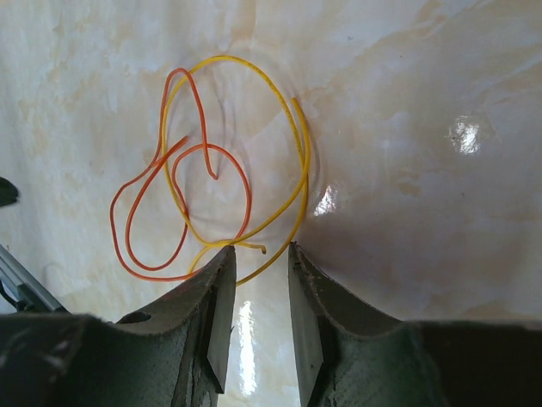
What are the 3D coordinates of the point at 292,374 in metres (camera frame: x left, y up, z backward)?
(-0.011, -0.086, -0.168)

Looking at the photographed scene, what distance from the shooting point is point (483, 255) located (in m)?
0.102

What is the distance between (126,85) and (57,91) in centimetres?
12.9

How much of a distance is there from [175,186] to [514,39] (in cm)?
17.3

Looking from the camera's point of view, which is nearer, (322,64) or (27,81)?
(322,64)

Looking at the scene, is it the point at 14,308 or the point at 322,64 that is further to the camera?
the point at 14,308

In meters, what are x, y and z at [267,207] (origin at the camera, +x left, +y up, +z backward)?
(0.002, -0.002, -0.158)

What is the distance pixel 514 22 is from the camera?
87 mm

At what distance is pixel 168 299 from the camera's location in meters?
0.087

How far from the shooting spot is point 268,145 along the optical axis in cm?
15.0

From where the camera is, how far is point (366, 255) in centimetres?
12.8

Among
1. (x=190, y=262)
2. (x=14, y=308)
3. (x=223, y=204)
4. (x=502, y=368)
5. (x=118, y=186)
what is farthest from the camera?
(x=14, y=308)

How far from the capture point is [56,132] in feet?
1.059

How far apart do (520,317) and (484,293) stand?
1.1 cm

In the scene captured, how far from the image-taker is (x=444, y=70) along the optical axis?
0.100 m

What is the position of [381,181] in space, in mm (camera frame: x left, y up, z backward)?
(-39, 8, -119)

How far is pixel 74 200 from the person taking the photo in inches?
12.80

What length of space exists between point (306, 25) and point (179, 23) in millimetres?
82

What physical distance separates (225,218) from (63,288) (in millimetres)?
343

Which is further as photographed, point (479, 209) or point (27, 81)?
point (27, 81)

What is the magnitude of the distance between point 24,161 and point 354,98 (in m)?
0.445

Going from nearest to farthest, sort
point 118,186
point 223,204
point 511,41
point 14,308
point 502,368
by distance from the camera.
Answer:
point 502,368 < point 511,41 < point 223,204 < point 118,186 < point 14,308

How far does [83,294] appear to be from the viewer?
1.184ft
